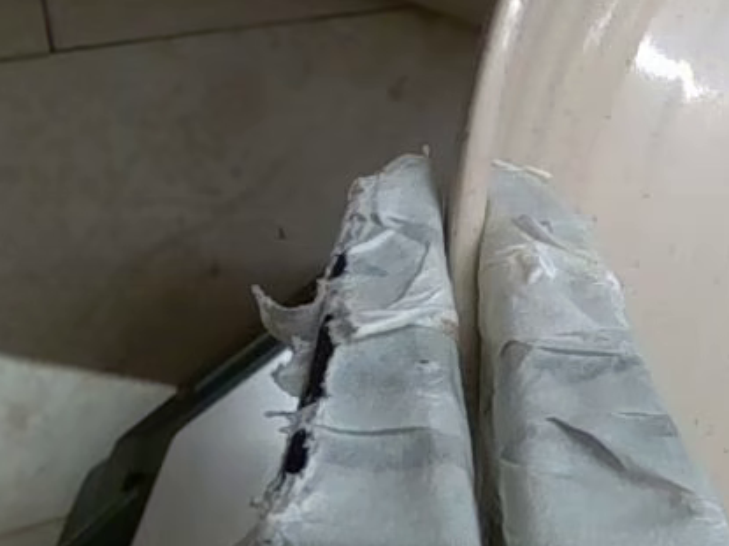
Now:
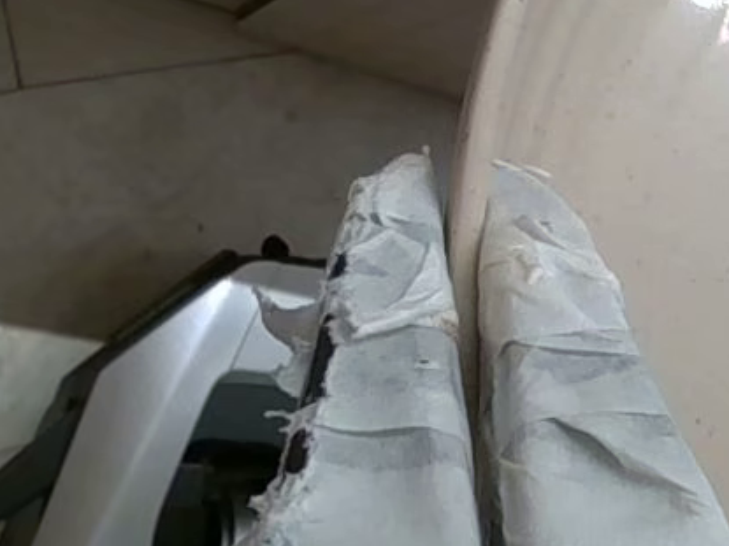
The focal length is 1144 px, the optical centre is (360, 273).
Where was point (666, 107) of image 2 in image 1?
moved
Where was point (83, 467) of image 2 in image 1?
out of view
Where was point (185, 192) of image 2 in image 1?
[262, 188]
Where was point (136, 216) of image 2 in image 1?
[200, 219]
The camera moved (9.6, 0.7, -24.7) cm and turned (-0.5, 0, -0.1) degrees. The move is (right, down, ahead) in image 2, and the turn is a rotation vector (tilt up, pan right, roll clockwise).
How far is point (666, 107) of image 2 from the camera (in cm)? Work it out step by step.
Match in image 1: it moved, so can't triangulate
Depth: about 14.9 cm
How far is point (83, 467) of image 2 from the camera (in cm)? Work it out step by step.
Match in image 1: out of view, so can't triangulate
Depth: about 83.1 cm
